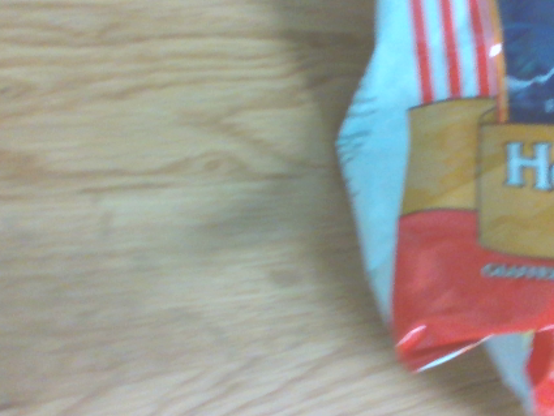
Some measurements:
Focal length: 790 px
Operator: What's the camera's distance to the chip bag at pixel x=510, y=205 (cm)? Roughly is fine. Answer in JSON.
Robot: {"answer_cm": 21}
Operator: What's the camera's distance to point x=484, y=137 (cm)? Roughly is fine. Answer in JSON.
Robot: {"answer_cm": 21}
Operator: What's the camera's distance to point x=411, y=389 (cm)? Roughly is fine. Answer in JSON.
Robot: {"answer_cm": 24}
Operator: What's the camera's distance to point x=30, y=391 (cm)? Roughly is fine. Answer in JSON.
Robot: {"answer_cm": 19}
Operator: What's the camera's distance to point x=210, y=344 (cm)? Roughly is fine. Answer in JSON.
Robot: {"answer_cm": 21}
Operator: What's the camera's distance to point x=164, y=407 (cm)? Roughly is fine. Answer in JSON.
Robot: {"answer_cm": 20}
